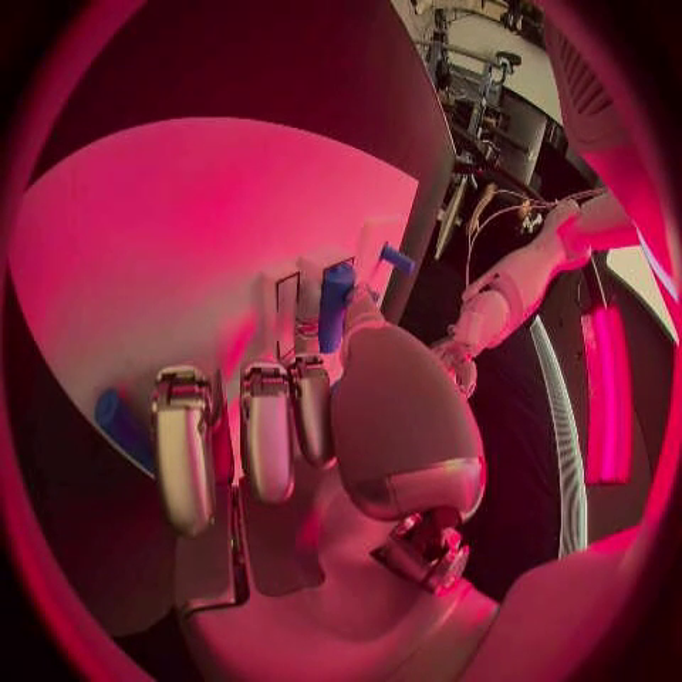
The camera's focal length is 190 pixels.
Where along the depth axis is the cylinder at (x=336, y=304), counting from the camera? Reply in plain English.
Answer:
From where the picture was taken, the cylinder at (x=336, y=304) is about 13.9 cm away.
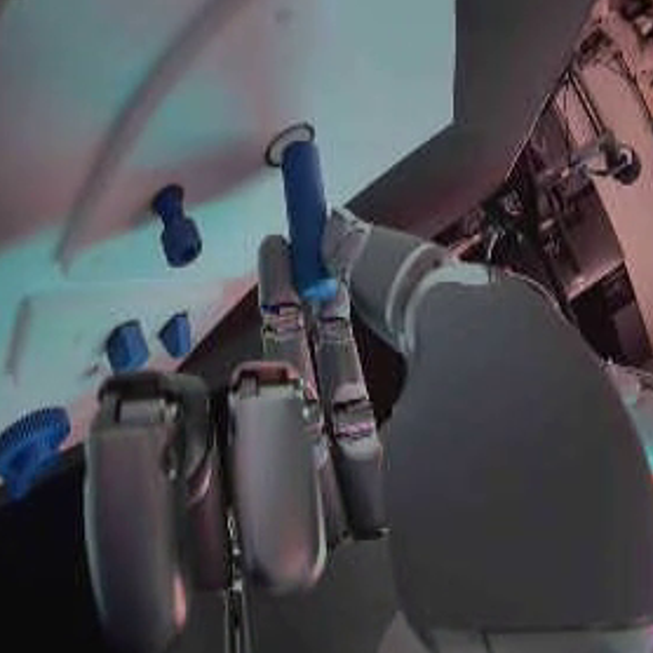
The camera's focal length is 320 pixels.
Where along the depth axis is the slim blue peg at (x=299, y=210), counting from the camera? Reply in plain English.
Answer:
From where the picture was taken, the slim blue peg at (x=299, y=210) is about 12.3 cm away.
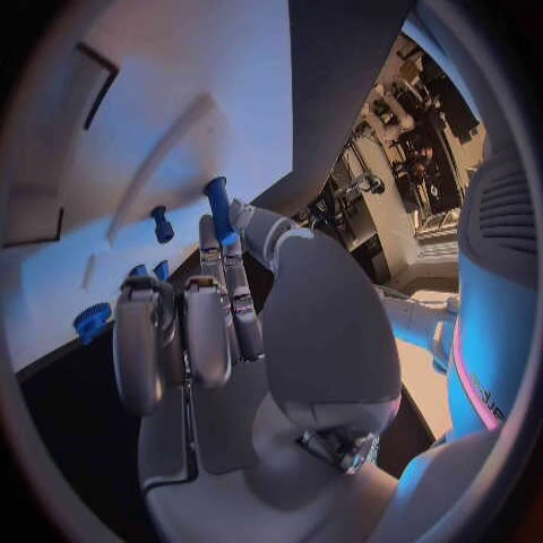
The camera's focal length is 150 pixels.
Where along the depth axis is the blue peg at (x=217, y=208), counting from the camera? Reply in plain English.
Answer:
From where the picture was taken, the blue peg at (x=217, y=208) is about 11.5 cm away.
